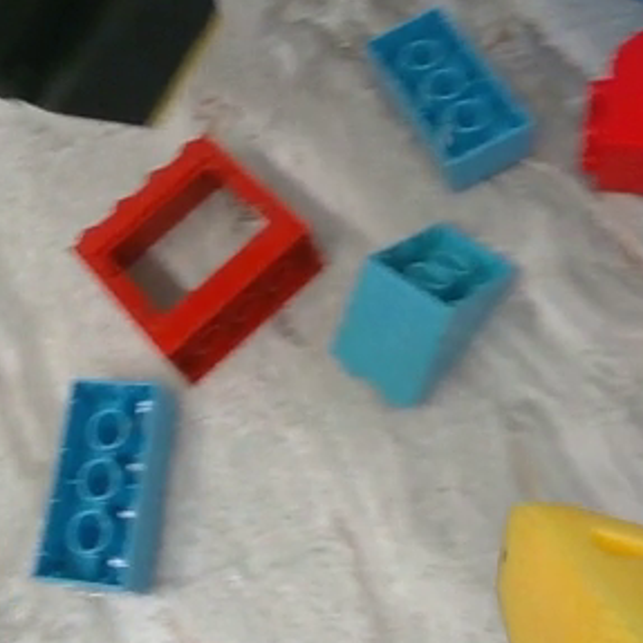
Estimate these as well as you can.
Q: Would the test x > width / 2 evaluate to true for the blue brick at pixel [106, 500]?
A: No.
Q: Would swinging the camera left bring the blue brick at pixel [106, 500] closer to the middle of the image?
A: Yes.
